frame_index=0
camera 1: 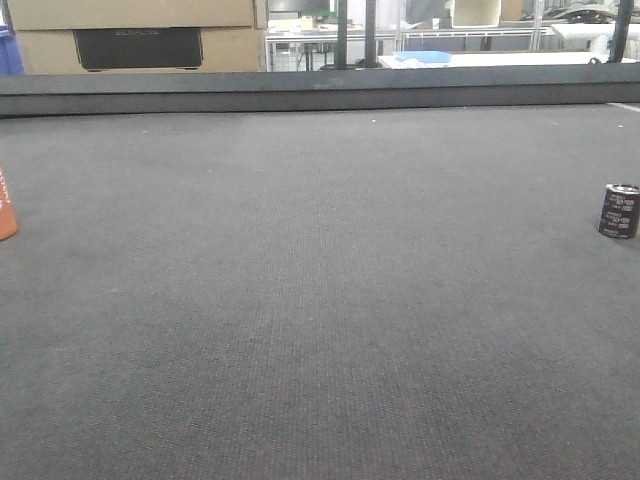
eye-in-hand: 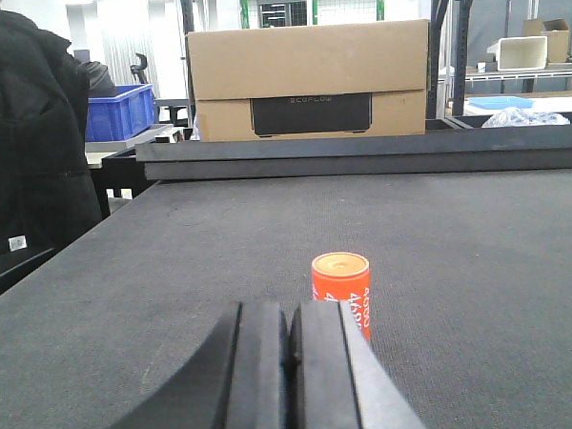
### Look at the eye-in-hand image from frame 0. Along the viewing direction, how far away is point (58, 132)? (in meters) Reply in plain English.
It's 1.211 meters away.

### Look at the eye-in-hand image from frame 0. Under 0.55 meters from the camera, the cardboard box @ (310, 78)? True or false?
false

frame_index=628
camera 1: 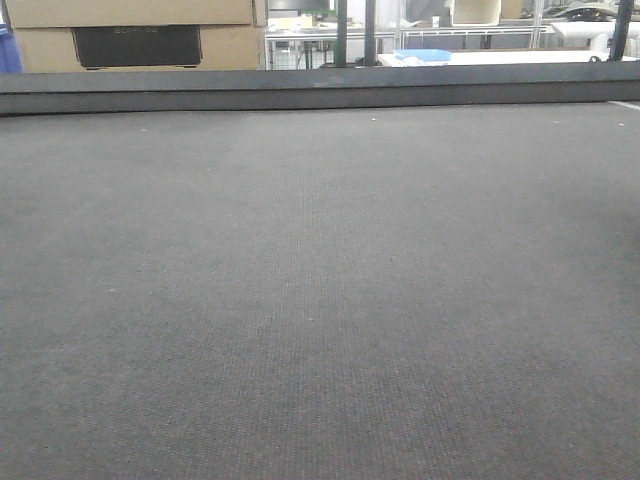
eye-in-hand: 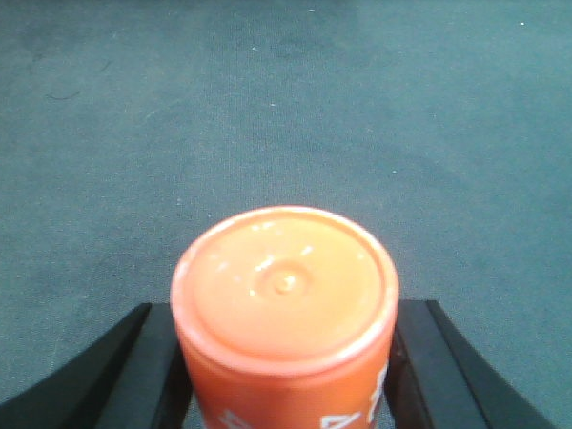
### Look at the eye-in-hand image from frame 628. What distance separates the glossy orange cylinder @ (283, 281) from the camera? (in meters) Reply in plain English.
0.090 meters from the camera.

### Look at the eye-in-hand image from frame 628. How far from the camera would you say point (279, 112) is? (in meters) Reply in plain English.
It's 0.581 meters away.

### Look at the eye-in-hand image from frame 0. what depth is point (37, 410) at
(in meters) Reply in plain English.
Roughly 0.356 meters from the viewpoint.

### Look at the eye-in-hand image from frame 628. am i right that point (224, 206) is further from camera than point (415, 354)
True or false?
true

